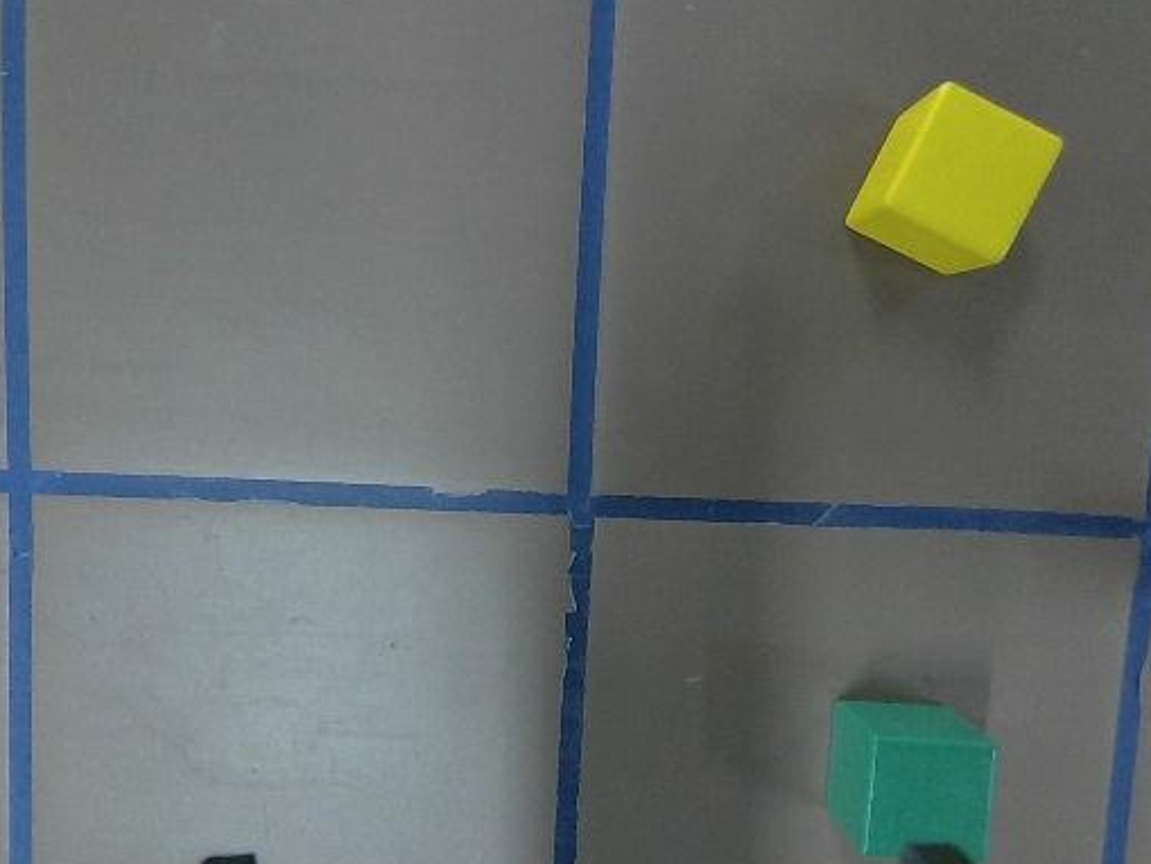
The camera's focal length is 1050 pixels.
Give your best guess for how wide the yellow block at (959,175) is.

5.8 cm

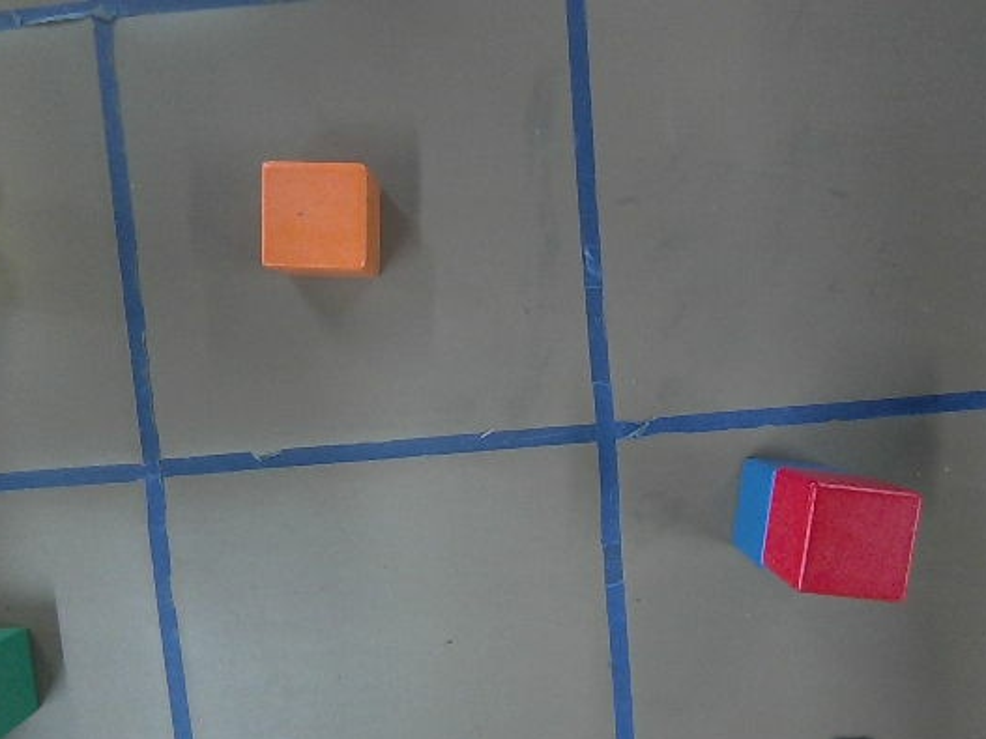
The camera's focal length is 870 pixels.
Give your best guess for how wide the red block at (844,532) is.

6.1 cm

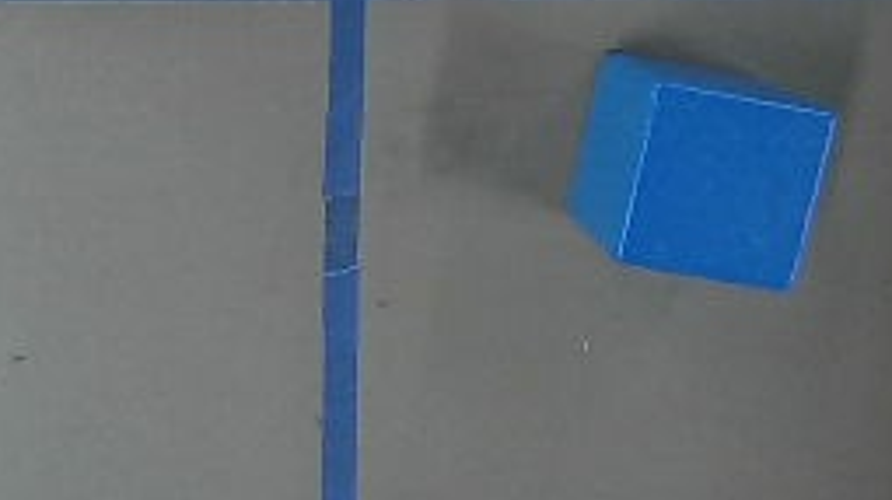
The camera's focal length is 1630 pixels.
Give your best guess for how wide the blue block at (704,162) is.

6.3 cm

